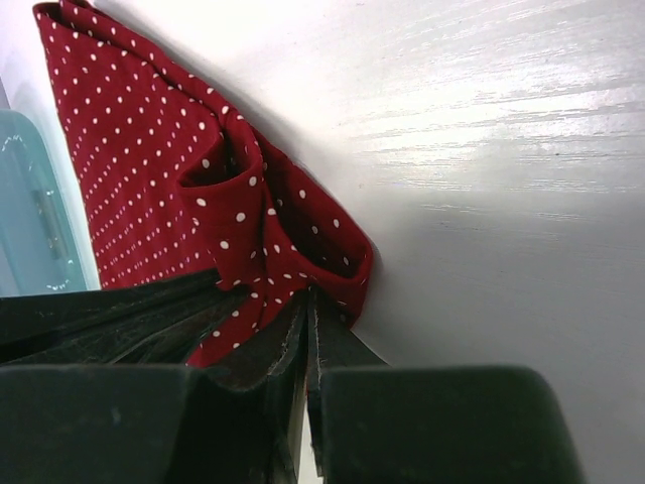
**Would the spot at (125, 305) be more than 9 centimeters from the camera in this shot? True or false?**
True

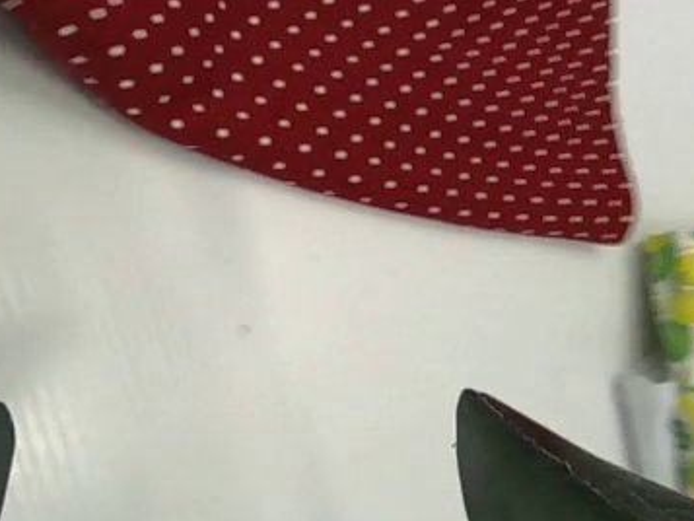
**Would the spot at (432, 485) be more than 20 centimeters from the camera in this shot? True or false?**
True

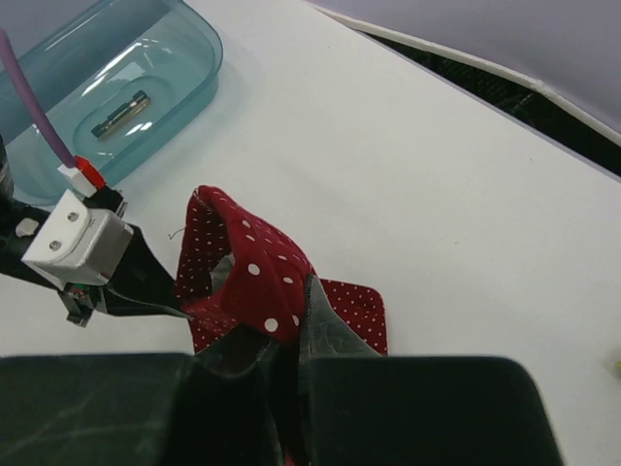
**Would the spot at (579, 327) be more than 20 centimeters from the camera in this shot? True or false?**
True

